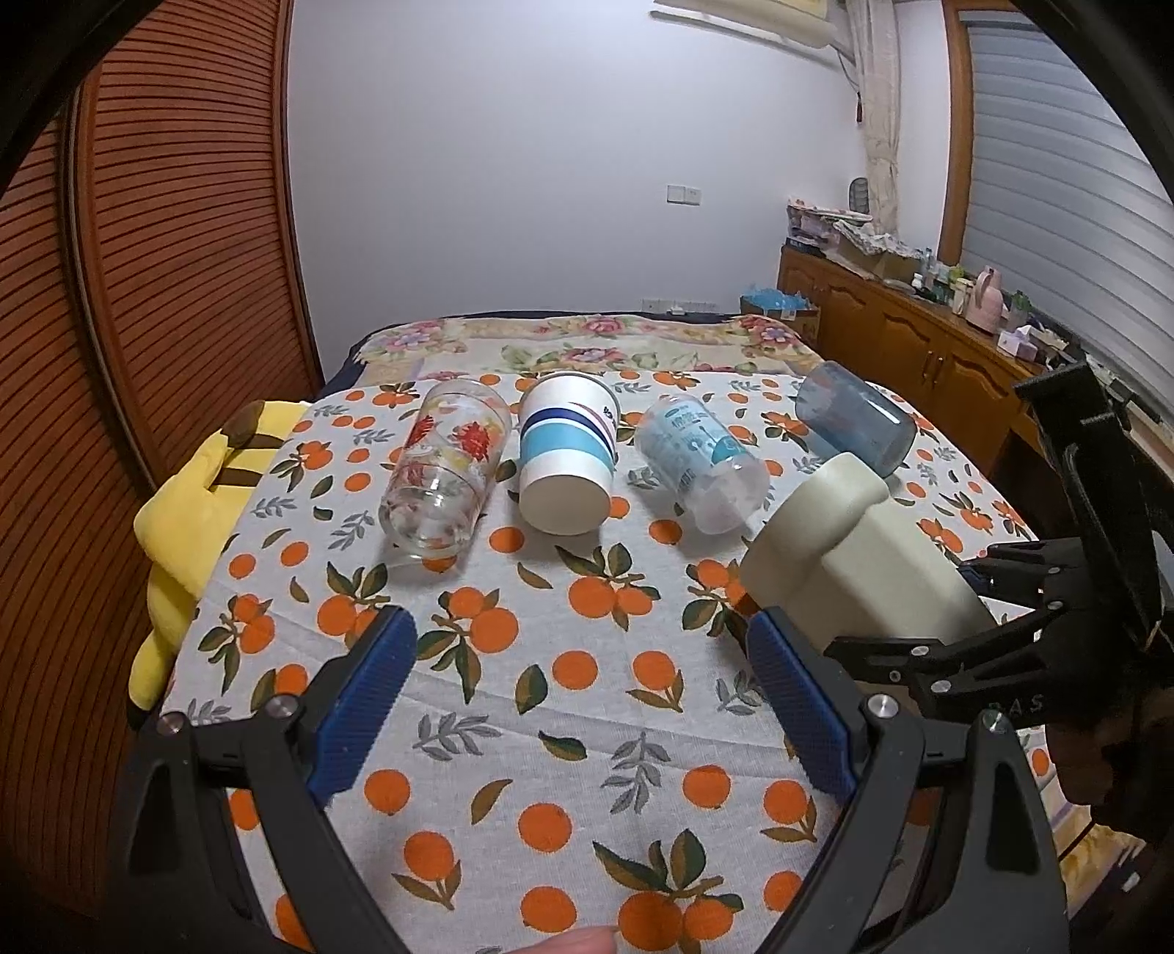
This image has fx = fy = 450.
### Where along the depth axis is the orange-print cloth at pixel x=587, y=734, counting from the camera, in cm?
17.4 centimetres.

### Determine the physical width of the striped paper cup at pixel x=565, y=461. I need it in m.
0.057 metres.

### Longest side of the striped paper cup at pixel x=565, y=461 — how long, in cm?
10.5 centimetres.

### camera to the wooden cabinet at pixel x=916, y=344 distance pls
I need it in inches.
49.9 inches.

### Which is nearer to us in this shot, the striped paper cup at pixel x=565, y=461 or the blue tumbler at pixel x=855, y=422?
The striped paper cup.

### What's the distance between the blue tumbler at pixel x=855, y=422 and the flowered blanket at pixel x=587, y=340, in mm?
1026 millimetres.

